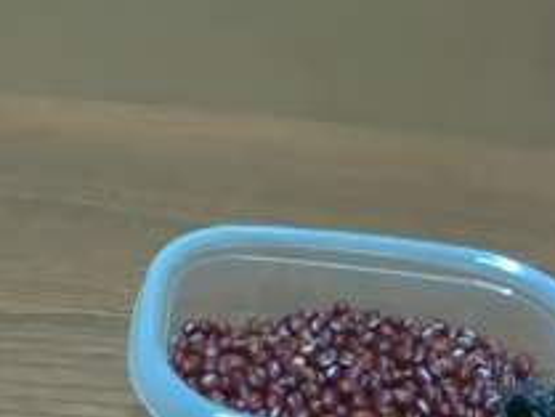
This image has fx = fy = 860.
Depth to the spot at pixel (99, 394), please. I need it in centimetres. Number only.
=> 35.9
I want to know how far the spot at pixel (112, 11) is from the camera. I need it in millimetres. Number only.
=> 584
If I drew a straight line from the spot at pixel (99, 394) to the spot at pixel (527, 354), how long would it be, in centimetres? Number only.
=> 16.4
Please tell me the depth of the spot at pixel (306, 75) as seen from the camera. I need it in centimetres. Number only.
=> 61.4
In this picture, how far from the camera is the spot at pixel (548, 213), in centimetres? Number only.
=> 55.2
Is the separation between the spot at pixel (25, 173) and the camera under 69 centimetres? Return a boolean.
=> True
